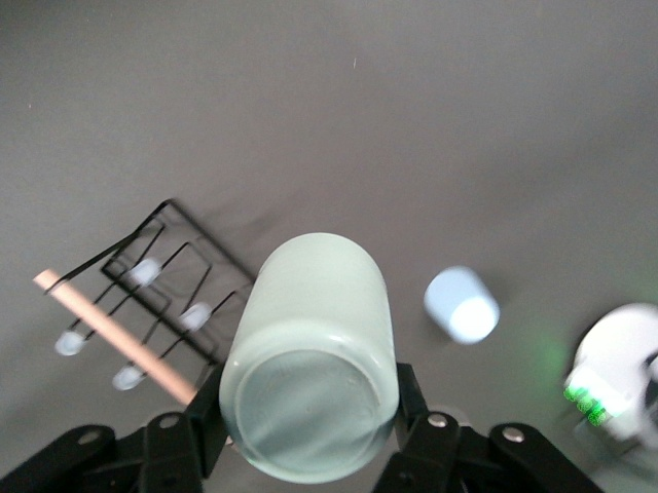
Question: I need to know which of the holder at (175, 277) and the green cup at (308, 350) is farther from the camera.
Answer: The holder.

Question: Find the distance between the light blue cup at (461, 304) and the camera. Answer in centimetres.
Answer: About 47.6 cm.

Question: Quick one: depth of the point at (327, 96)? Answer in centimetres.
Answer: About 47.7 cm.

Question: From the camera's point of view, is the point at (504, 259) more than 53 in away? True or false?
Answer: False.

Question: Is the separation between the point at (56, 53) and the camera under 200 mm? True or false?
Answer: False.

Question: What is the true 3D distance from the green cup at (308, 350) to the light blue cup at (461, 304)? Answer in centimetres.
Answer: About 39.6 cm.

